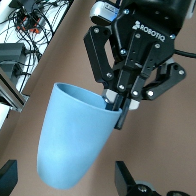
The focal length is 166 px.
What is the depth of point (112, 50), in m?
0.23
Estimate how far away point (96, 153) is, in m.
0.20
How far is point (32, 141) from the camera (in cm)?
56.8
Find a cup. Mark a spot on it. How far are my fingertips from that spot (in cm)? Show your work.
Where the fingertips would meet: at (66, 163), depth ≈ 16.4 cm
Cup: at (69, 142), depth ≈ 18.8 cm
Ahead = object depth - fingertip depth = 18.8 - 16.4 = 2.4 cm
Right of the fingertips ≈ 0.2 cm
Down from the fingertips ≈ -1.5 cm
Distance = sqrt(ahead^2 + right^2 + down^2) = sqrt(2.4^2 + 0.2^2 + (-1.5)^2) = 2.8 cm
